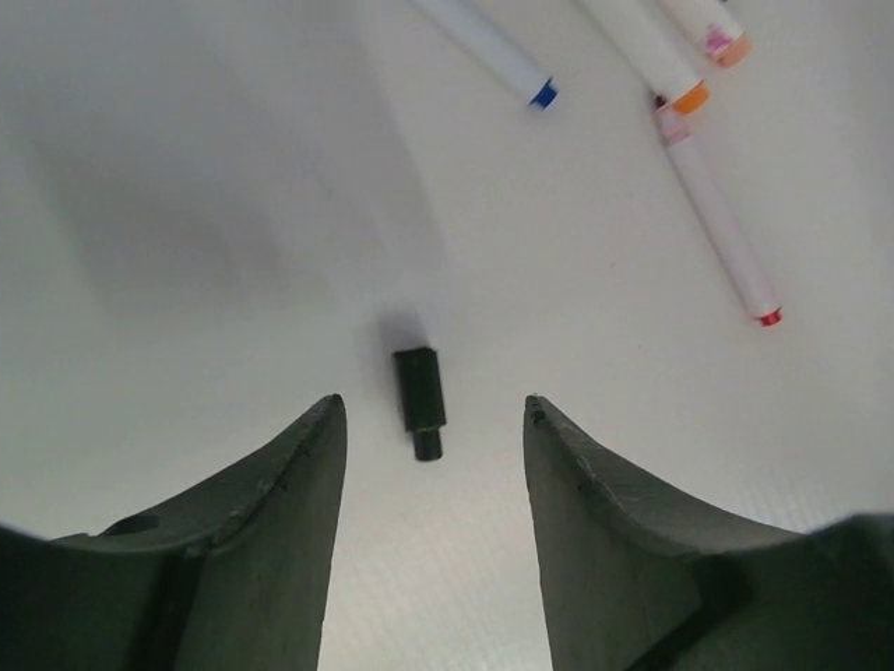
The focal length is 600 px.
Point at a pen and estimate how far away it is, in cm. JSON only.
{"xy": [727, 236], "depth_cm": 20.2}
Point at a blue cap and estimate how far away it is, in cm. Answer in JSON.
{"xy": [546, 97], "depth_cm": 18.1}
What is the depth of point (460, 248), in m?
0.186
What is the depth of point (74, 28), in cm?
15.9
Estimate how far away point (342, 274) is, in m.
0.180
